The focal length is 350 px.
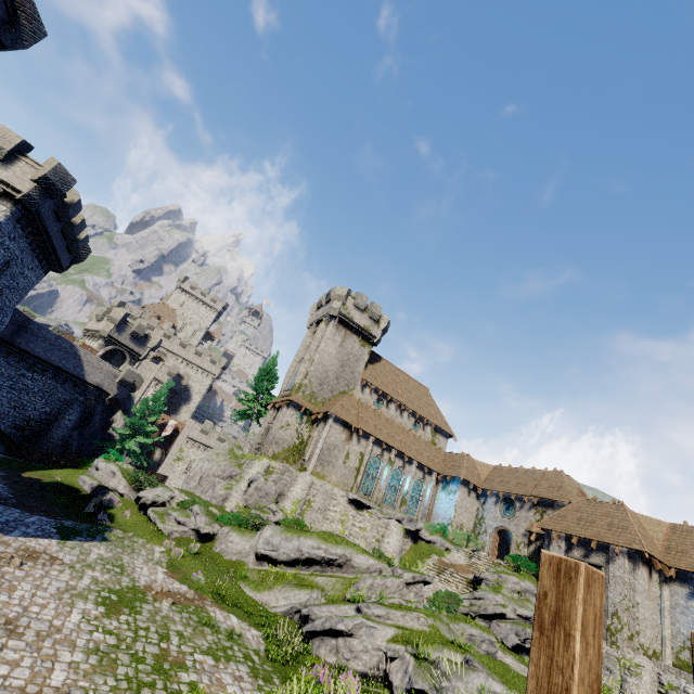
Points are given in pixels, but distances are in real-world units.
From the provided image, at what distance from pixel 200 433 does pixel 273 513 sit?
3441 cm

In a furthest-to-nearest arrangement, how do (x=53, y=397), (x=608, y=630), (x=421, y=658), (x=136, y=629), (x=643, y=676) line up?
(x=53, y=397)
(x=608, y=630)
(x=643, y=676)
(x=421, y=658)
(x=136, y=629)

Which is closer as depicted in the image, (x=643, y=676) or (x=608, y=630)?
(x=643, y=676)

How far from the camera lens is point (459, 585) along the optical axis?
24.5 metres

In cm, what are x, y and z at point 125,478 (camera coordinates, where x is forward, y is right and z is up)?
(2512, -1606, -954)

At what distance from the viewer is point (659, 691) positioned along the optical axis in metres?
18.8

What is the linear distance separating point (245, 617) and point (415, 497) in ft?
79.9

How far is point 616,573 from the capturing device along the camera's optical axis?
2209cm

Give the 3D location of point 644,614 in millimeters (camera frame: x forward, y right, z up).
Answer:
(20750, 17800, -15984)

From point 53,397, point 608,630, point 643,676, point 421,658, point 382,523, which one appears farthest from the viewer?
point 53,397

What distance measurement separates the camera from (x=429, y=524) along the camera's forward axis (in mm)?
34500

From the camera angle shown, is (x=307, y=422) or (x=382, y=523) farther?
(x=307, y=422)

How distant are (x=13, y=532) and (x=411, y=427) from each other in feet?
114

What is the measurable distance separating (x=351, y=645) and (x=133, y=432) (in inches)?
1246

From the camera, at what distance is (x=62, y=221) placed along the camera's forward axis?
23516 millimetres

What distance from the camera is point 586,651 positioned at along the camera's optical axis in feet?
8.05

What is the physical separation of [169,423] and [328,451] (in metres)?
34.9

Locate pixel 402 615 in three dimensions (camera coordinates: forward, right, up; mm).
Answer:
(13836, 2227, -10701)

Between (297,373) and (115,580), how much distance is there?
24.6m

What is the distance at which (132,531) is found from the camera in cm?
1908

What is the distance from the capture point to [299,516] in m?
28.0

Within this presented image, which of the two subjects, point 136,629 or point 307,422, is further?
point 307,422

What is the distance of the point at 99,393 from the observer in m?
36.9
